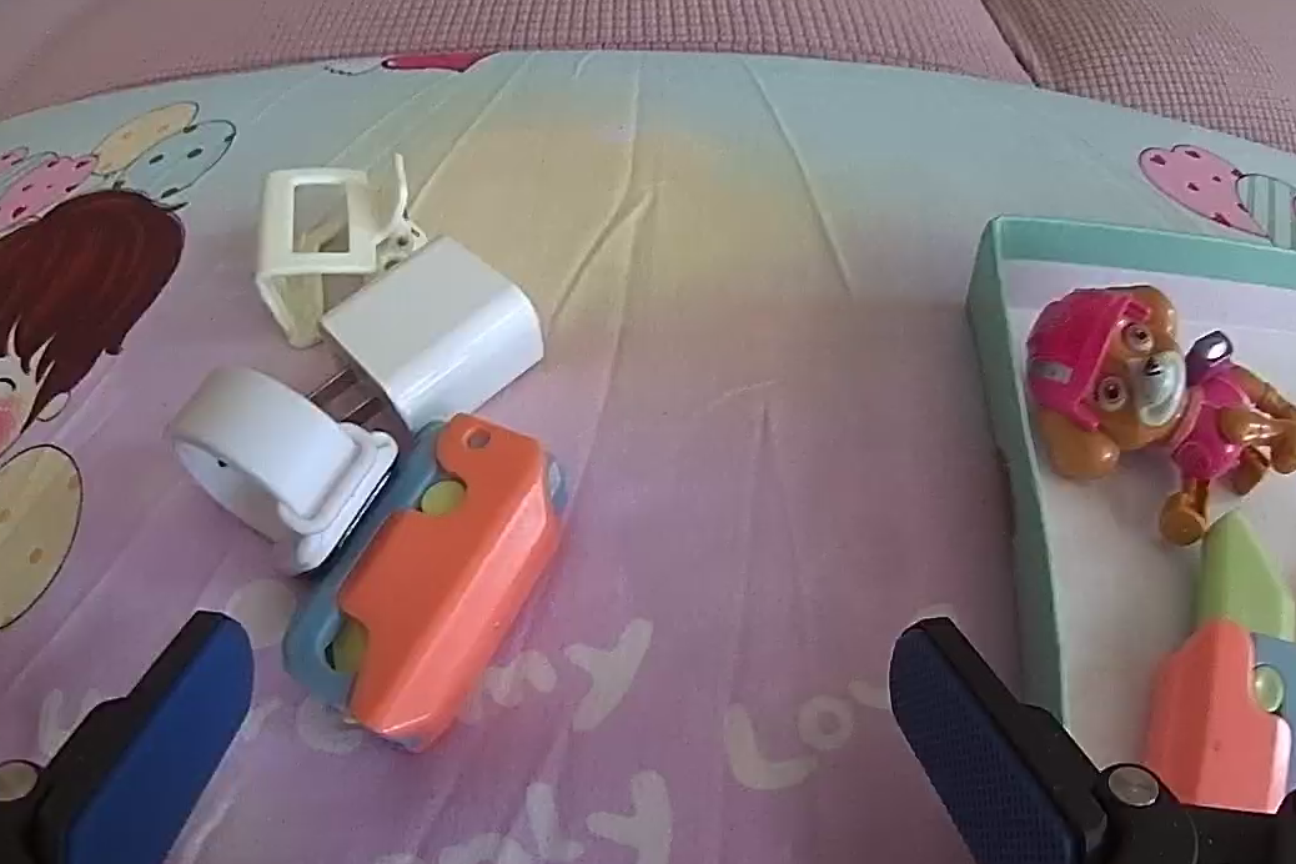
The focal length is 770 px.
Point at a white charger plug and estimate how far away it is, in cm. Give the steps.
Pixel: (446, 332)
Opposite edges: (373, 382), (510, 280)
Span in pixels = √((510 - 373)² + (382 - 280)²) = 171 px
Physical span ≈ 4.2 cm
Distance = focal length · physical span / span in pixels = 770 · 4.2 / 171 = 18.9 cm
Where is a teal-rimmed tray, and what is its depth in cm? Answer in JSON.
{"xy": [1000, 363], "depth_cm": 15.6}
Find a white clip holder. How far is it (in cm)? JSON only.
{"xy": [317, 251], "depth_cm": 20.4}
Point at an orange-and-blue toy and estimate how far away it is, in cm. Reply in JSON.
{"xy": [446, 579], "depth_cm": 14.7}
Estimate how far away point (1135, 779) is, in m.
0.061
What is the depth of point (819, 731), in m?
0.135
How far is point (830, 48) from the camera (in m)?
0.335
